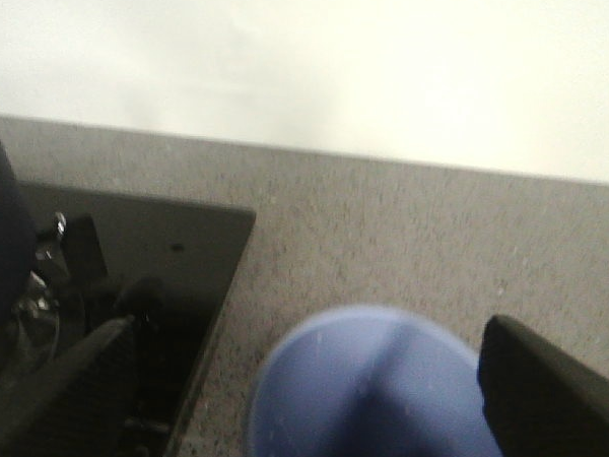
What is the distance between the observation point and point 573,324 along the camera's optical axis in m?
0.328

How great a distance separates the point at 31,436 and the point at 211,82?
0.392 meters

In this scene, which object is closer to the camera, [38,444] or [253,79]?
[38,444]

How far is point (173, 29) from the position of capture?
40.1cm

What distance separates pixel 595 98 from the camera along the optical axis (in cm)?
40.4

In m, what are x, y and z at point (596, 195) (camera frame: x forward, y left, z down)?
(0.436, -0.254, -0.029)

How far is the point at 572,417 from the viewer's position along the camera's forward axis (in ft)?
0.253

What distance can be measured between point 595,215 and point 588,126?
7.6 centimetres

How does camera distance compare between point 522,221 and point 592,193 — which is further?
point 592,193

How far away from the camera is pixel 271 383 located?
0.623 ft

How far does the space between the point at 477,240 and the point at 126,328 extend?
0.333 metres

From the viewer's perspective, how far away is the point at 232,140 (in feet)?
1.533

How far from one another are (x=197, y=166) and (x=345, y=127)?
0.135 meters

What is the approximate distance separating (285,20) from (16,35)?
230 mm

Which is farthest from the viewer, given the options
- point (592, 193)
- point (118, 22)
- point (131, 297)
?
point (592, 193)

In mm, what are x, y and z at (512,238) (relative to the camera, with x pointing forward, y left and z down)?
(390, -161, 7)

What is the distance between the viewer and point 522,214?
411 millimetres

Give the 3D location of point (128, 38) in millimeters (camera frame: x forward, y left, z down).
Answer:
(411, 144, -156)

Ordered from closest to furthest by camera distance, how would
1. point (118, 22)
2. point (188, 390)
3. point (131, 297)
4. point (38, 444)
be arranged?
point (38, 444), point (188, 390), point (131, 297), point (118, 22)

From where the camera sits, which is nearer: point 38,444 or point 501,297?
point 38,444

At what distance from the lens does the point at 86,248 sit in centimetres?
29.2

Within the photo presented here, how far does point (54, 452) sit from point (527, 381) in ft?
0.253

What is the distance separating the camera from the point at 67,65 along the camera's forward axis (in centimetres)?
43.3
